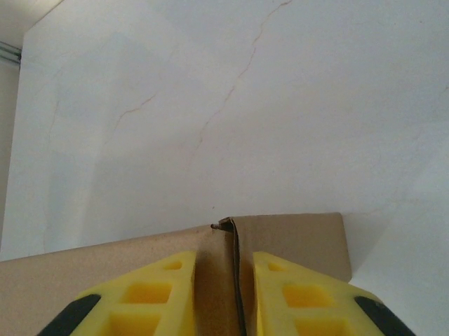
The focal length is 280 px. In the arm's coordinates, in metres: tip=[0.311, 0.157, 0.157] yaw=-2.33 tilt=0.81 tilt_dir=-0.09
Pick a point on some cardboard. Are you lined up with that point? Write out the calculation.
Cardboard: at (304, 238)
Going straight down, the gripper lands at: (227, 266)
Offset right in the image ≈ 0.007 m
Offset up in the image ≈ 0.004 m
Image right, in the arm's axes = (cos(yaw), sin(yaw)) = (cos(-2.33), sin(-2.33)) = (-0.688, -0.725)
Image up, in the arm's axes = (-sin(yaw), cos(yaw)) = (0.725, -0.688)
Move = offset right × image right + offset up × image up = 0.007 × (-0.688, -0.725) + 0.004 × (0.725, -0.688) = (-0.002, -0.008) m
Target = tip + move = (0.311, 0.157) + (-0.002, -0.008) = (0.309, 0.149) m
Distance to move = √((-0.002)² + (-0.008)²) = 0.008 m
Lined up (within 0.02 m)? 0.008 < 0.02, so yes
